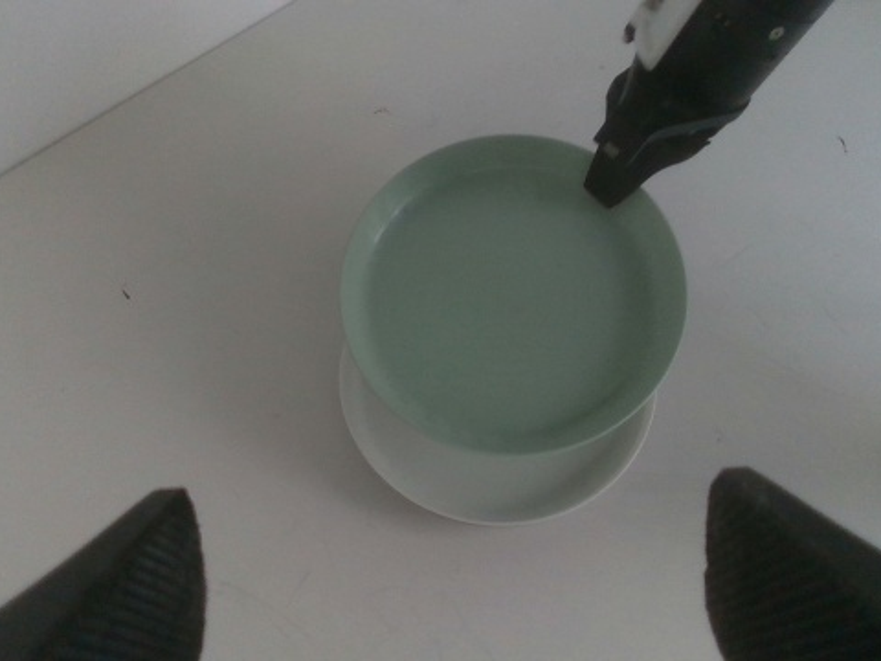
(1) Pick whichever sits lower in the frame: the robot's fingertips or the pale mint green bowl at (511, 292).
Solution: the robot's fingertips
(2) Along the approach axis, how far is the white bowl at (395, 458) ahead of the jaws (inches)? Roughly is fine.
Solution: 13 in
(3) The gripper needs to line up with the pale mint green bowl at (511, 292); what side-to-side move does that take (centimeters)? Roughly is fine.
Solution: 4 cm right
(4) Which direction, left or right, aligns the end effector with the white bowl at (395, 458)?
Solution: left
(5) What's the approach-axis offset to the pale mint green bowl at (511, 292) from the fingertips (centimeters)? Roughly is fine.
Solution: 33 cm
